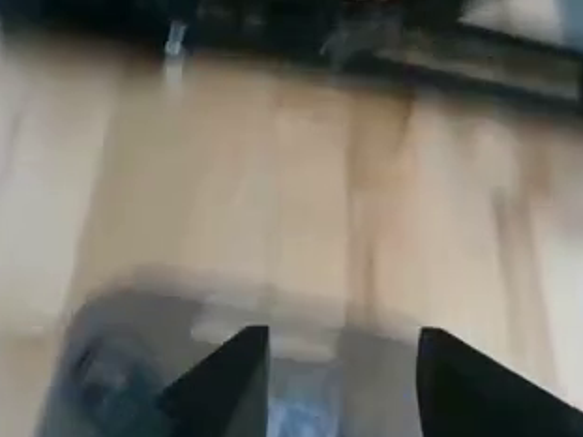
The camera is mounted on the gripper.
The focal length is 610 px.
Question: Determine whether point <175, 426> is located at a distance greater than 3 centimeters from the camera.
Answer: yes

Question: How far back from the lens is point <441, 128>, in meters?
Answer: The depth is 0.39 meters.

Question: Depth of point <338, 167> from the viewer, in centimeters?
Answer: Its depth is about 36 centimeters.

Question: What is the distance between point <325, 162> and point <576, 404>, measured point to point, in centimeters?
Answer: Around 19 centimeters, point to point.

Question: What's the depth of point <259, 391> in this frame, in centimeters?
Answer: Roughly 9 centimeters.

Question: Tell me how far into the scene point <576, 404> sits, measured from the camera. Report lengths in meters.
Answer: 0.31 meters.

